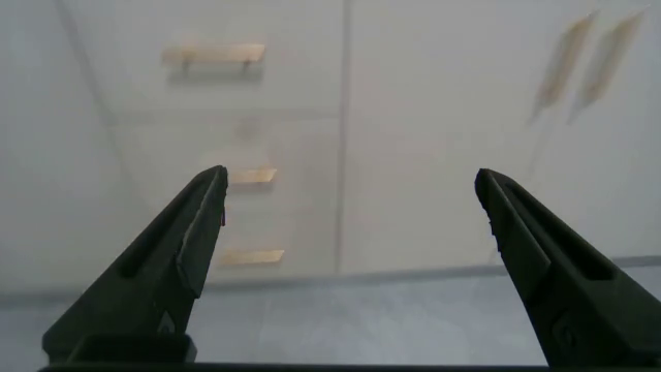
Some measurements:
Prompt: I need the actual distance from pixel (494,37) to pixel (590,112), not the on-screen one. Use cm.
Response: about 27.5 cm

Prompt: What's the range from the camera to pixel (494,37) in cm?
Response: about 55.1 cm

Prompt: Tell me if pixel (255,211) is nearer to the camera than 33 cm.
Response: no

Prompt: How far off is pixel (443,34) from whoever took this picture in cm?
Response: about 54.1 cm

